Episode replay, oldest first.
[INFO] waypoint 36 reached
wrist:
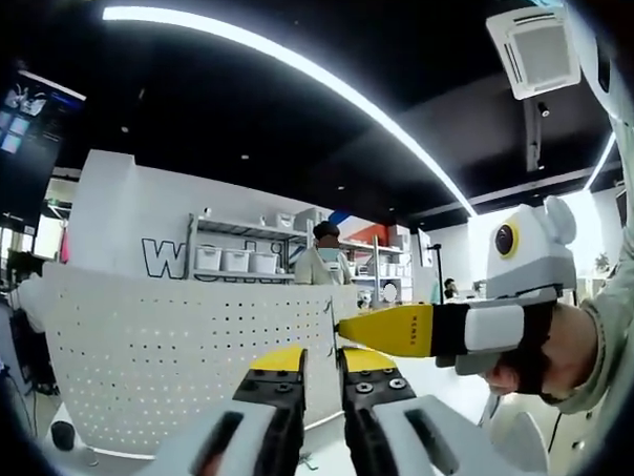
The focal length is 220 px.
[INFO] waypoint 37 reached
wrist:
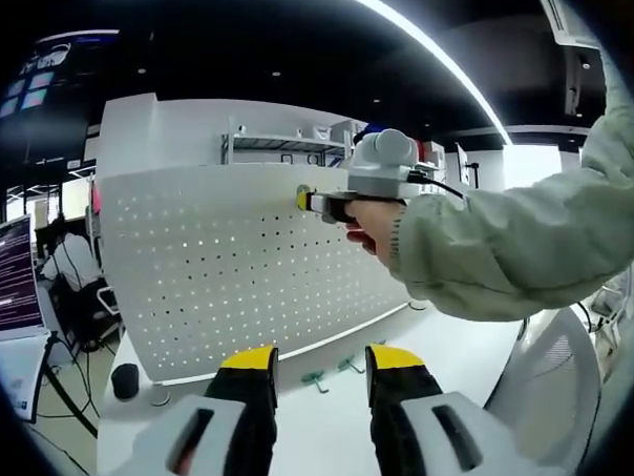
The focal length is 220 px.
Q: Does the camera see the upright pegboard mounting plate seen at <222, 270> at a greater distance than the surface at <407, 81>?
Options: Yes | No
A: No
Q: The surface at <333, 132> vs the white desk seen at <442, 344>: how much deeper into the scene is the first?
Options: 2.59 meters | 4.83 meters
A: 2.59 meters
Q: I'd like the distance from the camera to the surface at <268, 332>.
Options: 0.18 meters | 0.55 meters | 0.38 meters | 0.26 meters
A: 0.38 meters
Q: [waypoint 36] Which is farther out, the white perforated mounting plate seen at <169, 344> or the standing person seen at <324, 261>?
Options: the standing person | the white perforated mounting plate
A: the standing person
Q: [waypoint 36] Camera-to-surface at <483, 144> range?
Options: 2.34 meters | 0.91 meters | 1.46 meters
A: 2.34 meters
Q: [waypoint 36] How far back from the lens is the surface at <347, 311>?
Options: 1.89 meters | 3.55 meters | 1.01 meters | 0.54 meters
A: 0.54 meters
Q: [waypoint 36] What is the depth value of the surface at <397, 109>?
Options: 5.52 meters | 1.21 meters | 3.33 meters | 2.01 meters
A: 2.01 meters
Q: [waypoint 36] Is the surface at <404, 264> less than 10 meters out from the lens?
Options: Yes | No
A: Yes
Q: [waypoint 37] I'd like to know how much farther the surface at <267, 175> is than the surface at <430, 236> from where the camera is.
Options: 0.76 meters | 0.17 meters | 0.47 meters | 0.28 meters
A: 0.17 meters
